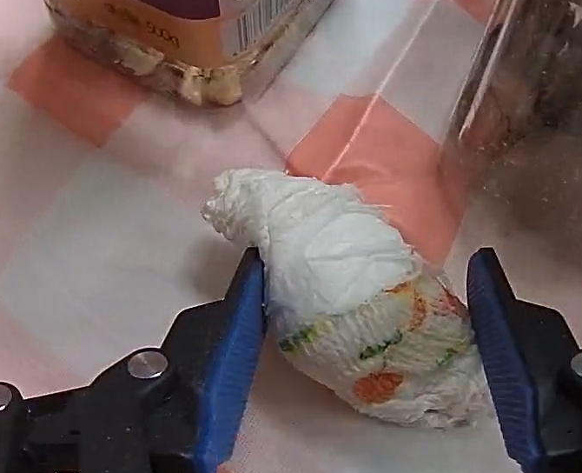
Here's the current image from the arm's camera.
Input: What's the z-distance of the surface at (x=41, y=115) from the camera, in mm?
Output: Somewhere near 169 mm.
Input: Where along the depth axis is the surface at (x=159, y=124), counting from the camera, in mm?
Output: It's about 166 mm away.
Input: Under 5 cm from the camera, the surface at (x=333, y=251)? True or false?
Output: False
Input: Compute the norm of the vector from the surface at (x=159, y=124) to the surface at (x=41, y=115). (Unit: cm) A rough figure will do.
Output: Roughly 5 cm.
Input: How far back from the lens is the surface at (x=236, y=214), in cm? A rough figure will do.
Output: That's 12 cm.
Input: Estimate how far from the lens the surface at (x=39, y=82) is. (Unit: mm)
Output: About 175 mm.
